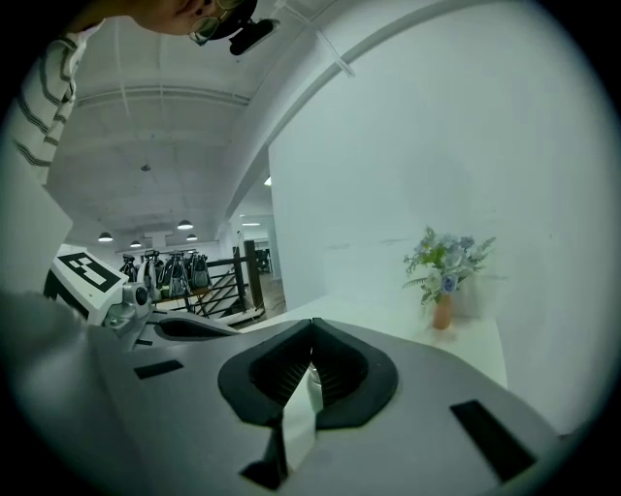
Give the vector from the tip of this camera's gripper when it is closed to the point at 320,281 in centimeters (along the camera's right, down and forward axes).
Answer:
(6.8, 17.0, 81.5)

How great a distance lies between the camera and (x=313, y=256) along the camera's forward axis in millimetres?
950

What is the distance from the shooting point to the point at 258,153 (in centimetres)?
143.9

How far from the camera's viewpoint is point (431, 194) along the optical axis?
16.15 inches

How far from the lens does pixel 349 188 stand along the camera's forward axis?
67.8 centimetres

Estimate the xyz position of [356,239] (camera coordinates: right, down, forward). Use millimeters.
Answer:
(218, -34, 684)

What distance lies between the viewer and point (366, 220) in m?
0.63

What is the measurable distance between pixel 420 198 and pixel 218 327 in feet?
2.10

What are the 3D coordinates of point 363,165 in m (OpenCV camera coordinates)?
(0.240, -0.376, 0.601)

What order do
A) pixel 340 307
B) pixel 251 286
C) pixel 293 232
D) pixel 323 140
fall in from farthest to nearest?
pixel 251 286 → pixel 293 232 → pixel 323 140 → pixel 340 307

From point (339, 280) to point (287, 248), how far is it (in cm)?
57.2

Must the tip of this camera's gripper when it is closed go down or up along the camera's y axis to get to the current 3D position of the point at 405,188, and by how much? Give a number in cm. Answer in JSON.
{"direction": "up", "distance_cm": 27.5}

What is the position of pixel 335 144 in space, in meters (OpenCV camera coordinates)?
(0.133, -0.561, 0.704)

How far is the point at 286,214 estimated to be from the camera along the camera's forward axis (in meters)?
1.17

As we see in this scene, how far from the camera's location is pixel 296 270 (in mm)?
1140

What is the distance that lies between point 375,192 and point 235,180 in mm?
2558

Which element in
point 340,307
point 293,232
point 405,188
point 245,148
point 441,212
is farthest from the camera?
point 245,148

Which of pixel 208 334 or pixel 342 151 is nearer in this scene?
pixel 208 334

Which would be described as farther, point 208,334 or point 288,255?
point 288,255

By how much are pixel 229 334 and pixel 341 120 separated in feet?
3.18

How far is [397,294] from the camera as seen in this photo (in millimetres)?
543

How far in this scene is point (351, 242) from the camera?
2.319 ft

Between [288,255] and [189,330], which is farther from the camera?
[288,255]

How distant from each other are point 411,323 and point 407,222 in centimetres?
36.9

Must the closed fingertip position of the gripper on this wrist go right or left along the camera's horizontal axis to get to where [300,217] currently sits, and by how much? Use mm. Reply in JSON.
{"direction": "left", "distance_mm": 70}

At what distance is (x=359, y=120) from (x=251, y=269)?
96.93 inches

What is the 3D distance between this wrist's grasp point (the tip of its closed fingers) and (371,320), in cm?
52.3
